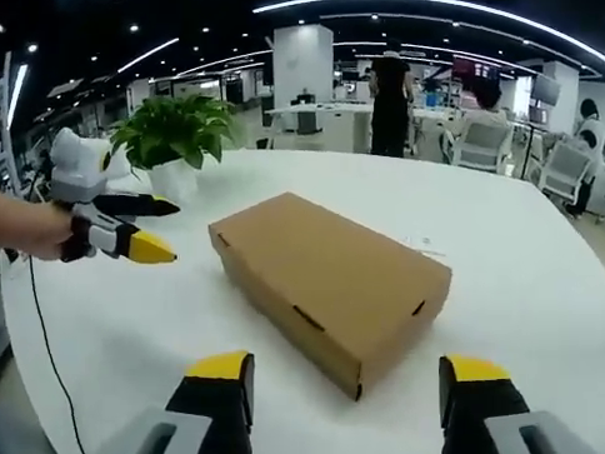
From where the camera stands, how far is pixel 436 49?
4.768 meters

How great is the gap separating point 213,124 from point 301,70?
17.052 ft

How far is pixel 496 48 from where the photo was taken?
3.901 meters

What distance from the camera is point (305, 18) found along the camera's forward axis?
13.273 ft

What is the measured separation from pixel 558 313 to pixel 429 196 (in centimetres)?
43.9

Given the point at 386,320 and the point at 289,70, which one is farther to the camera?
the point at 289,70

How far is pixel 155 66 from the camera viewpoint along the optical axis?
511.7 cm

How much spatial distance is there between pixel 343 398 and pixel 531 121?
3.650m

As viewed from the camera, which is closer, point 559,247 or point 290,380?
point 290,380

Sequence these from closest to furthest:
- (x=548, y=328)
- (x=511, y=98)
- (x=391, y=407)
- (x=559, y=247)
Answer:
(x=391, y=407), (x=548, y=328), (x=559, y=247), (x=511, y=98)

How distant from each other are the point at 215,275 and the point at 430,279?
1.063 feet

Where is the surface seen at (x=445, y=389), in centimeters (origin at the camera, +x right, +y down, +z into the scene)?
(5.1, 6.1, 7.4)

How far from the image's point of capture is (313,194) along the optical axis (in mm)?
668

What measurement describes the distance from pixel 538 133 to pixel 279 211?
384.2 centimetres

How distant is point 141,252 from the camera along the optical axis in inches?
8.75

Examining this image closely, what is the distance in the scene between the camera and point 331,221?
0.350 meters

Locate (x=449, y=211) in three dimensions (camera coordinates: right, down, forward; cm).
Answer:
(34.0, -3.8, 54.6)

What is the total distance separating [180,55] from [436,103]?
236.27 inches

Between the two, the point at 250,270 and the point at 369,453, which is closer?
the point at 369,453

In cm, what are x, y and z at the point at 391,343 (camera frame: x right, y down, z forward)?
(7.3, 9.8, 19.7)

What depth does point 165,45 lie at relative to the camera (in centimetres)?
386.0

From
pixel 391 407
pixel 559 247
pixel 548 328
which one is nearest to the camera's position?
pixel 391 407

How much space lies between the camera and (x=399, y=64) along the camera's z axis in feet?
6.861
